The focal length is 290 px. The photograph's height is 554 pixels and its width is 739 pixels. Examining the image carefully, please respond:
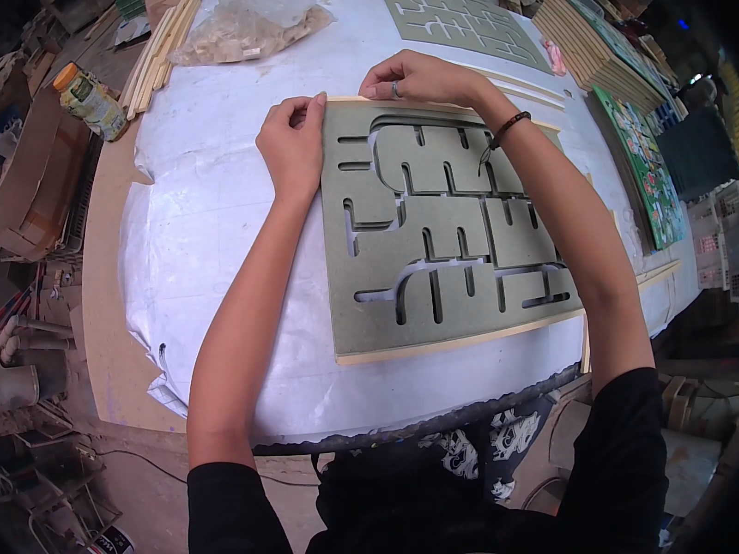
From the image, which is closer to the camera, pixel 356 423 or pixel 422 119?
pixel 356 423

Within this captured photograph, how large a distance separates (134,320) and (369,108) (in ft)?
1.279

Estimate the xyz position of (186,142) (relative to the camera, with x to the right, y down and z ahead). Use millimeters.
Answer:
(-244, -183, 293)

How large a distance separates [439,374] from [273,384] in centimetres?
19.2

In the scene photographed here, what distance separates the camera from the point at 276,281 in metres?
0.261

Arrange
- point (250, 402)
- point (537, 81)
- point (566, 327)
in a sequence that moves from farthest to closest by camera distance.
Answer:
point (537, 81) > point (566, 327) > point (250, 402)

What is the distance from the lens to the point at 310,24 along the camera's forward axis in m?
0.330

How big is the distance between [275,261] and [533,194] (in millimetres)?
262

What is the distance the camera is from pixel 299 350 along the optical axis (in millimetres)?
295

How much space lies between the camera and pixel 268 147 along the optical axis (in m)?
0.261

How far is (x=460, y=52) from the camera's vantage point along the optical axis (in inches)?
15.58

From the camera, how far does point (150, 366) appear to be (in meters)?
0.252

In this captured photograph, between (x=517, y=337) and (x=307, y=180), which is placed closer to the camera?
(x=307, y=180)

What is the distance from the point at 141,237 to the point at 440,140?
402 millimetres

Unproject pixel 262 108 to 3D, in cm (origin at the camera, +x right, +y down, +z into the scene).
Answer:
(-14.1, -22.7, 31.5)

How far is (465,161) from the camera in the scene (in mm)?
333

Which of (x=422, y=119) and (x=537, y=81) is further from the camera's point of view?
(x=537, y=81)

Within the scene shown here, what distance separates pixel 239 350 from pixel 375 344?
0.129m

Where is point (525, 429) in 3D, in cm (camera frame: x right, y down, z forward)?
(28.7, 27.6, 40.4)

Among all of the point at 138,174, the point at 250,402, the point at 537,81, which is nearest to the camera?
the point at 250,402

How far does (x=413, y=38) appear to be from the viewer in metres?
0.389

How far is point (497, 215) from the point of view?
32.7 cm

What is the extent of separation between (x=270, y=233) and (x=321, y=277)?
7.9cm
